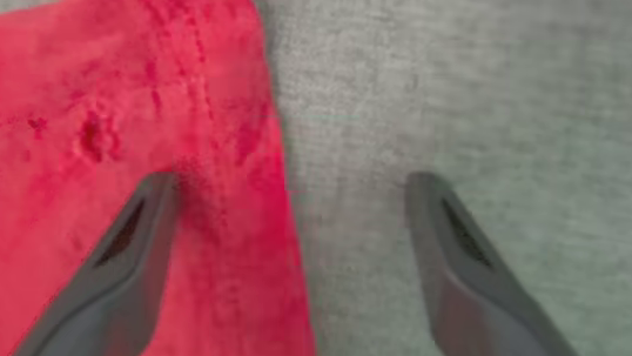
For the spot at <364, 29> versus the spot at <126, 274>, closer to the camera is the spot at <126, 274>.
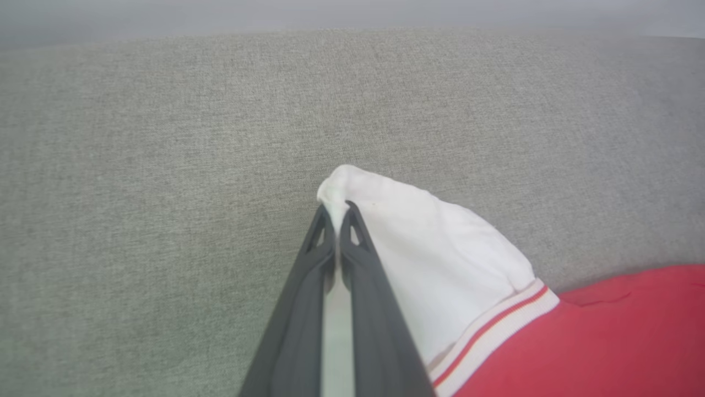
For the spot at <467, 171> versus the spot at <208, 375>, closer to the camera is the spot at <208, 375>.
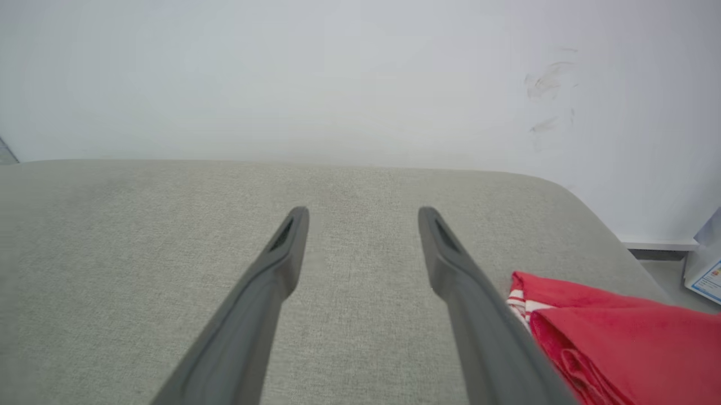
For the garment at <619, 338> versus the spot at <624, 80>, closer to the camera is the garment at <619, 338>.
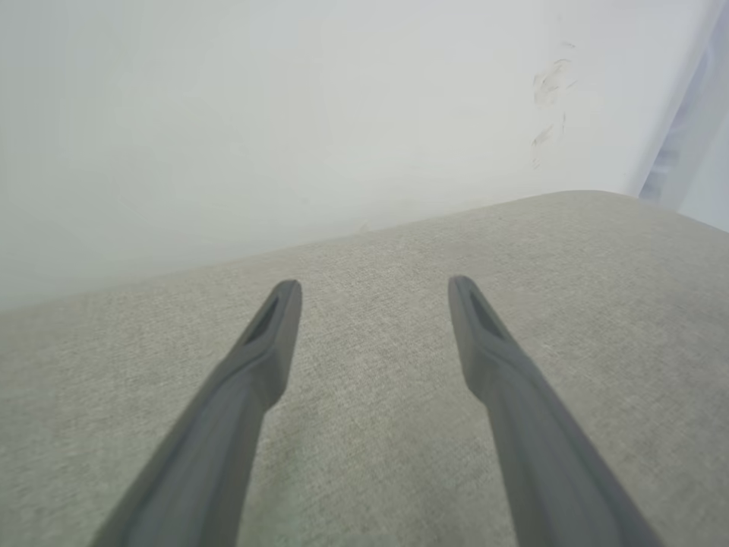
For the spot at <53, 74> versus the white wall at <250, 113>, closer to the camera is the spot at <53, 74>.
